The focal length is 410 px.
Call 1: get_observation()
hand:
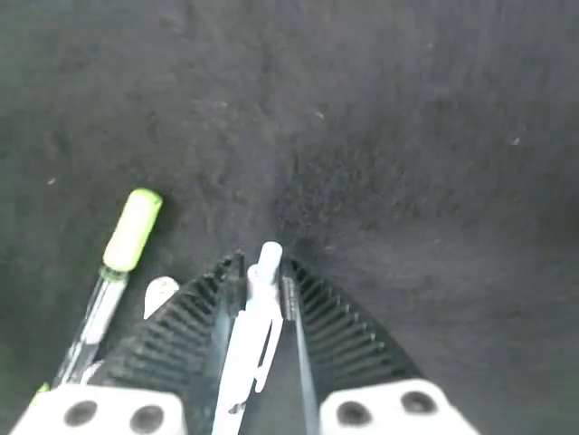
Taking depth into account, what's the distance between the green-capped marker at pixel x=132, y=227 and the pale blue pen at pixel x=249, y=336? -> approximately 51 millimetres
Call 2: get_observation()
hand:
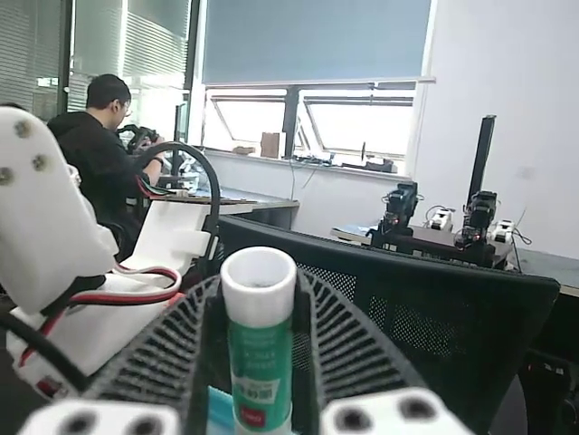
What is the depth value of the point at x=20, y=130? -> approximately 110 millimetres
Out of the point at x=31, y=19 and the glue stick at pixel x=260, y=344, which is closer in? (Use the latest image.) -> the glue stick at pixel x=260, y=344
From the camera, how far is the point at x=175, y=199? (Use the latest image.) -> approximately 188 millimetres
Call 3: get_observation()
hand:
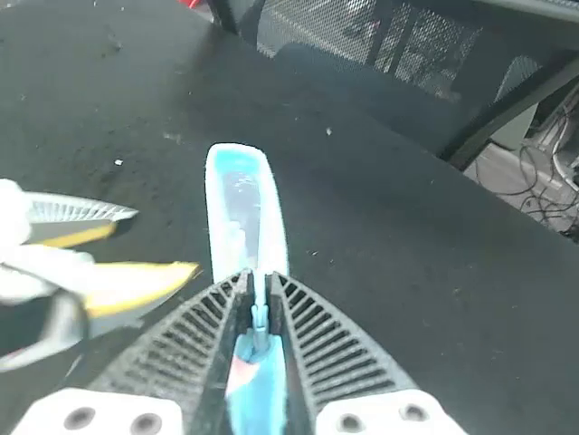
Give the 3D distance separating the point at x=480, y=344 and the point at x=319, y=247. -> approximately 169 millimetres
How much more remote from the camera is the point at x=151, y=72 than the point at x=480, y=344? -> approximately 149 millimetres
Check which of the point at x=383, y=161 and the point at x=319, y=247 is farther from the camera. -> the point at x=383, y=161
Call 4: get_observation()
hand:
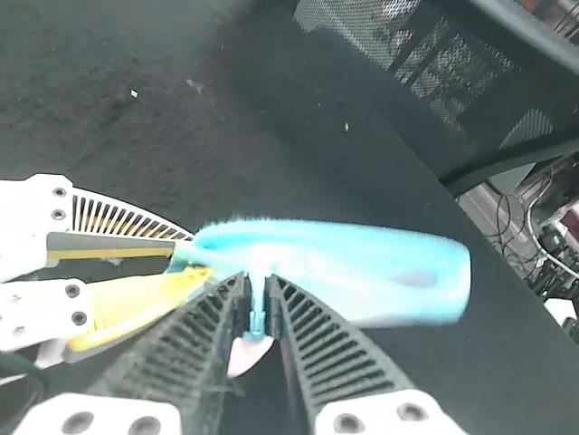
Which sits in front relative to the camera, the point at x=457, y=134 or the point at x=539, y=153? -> the point at x=539, y=153
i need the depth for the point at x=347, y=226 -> approximately 433 millimetres
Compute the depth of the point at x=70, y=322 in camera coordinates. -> approximately 132 millimetres
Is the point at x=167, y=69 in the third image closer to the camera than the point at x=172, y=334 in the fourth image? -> nope
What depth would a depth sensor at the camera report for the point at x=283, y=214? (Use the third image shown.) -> approximately 426 millimetres
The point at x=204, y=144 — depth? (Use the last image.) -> approximately 421 millimetres
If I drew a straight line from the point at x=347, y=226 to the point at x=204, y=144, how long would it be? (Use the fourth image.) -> approximately 171 millimetres
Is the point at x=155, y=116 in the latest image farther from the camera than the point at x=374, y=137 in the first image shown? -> yep
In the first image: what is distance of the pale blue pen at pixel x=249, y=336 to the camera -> approximately 133 millimetres
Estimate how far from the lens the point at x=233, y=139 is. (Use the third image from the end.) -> approximately 2974 millimetres
